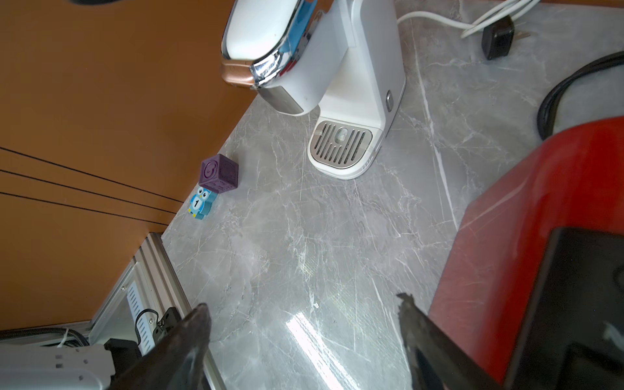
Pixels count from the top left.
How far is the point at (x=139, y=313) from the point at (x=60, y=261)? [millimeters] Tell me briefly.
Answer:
distance from the point at (x=139, y=313) to the point at (x=60, y=261) is roughly 209 mm
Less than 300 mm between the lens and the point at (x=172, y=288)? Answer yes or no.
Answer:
no
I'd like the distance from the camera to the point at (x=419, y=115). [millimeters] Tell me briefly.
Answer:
Relative to the camera, the point at (x=419, y=115) sits at a depth of 337 mm.
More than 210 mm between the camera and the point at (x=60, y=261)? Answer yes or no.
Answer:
yes
